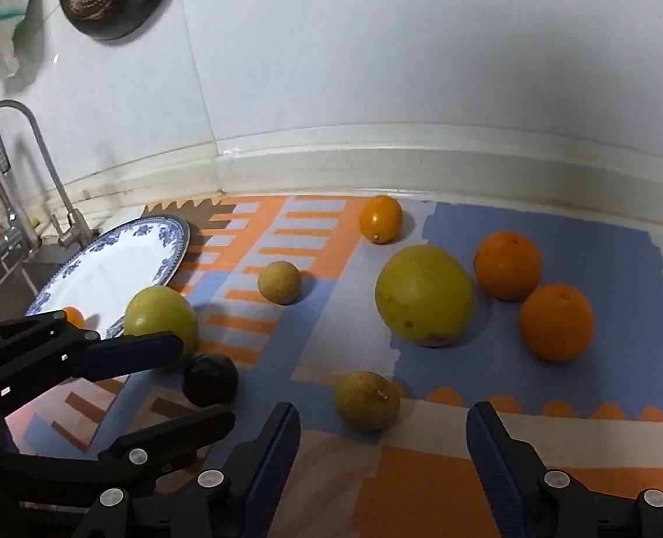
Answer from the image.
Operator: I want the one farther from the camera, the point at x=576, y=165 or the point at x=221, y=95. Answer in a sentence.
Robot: Depth comparison of the point at x=576, y=165 and the point at x=221, y=95: the farther is the point at x=221, y=95.
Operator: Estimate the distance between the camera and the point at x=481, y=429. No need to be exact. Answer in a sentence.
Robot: The camera is separated from the point at x=481, y=429 by 88 mm.
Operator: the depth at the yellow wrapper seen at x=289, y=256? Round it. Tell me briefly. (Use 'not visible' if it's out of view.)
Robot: not visible
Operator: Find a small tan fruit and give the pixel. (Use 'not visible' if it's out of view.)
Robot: x=367, y=399
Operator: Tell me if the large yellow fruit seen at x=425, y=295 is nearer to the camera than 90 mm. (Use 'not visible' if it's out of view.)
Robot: Nope.
